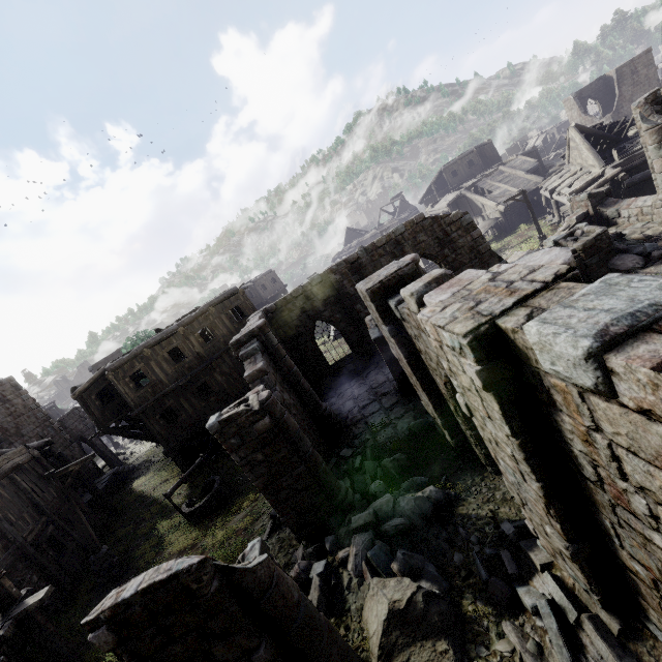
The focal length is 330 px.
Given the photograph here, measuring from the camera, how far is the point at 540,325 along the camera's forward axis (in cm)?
254

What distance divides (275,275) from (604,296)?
46.5 m

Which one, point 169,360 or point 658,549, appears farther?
point 169,360

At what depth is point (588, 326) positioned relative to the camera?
2232mm

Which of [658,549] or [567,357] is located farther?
[658,549]

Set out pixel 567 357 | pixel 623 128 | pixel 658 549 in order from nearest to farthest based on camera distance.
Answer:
pixel 567 357, pixel 658 549, pixel 623 128

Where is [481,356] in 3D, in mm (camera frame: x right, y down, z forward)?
(1494, 252, 3285)

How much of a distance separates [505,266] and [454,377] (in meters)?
1.55

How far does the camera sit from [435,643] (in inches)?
201

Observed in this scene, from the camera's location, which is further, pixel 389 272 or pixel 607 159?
pixel 607 159

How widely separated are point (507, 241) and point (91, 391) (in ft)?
117

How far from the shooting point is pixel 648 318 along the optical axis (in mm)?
2068

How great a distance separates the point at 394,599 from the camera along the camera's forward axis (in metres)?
5.53

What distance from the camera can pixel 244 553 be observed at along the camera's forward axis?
4832 mm

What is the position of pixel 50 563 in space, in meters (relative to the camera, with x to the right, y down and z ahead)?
(-11.00, 9.10, 12.97)

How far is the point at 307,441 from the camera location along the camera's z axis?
9.10m

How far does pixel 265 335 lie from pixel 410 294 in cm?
901

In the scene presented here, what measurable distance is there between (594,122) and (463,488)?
5205 cm

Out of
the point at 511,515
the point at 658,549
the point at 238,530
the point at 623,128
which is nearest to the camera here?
the point at 658,549

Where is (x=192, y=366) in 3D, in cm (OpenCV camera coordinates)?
(-854, 221, 2047)

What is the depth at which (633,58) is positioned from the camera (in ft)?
120

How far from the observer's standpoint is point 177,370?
20.1 m

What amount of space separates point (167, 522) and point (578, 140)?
116 feet
